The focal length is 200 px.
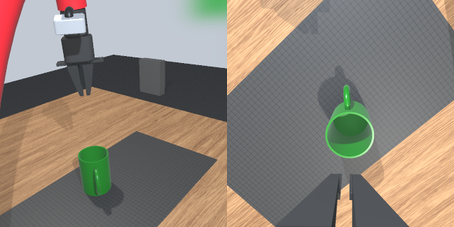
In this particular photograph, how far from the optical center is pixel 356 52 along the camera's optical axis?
389 mm

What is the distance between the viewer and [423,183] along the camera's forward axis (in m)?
0.442

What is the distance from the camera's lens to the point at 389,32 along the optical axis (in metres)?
0.376

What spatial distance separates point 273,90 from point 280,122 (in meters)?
0.068

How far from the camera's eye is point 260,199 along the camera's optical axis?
47.6 cm

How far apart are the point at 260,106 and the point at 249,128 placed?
0.178ft

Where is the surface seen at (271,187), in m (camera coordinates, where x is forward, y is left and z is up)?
(0.467, 0.152, -0.164)

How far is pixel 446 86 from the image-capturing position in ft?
1.283

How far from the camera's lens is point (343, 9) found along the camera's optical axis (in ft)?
1.224

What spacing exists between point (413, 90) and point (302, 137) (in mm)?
247

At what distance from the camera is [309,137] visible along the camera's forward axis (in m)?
0.434

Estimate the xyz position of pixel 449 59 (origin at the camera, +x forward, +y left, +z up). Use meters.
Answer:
(0.379, -0.210, 0.104)

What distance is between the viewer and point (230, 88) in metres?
0.422

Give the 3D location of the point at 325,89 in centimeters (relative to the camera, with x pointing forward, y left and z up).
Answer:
(40.9, 2.9, 4.9)

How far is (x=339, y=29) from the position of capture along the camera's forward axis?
1.252ft
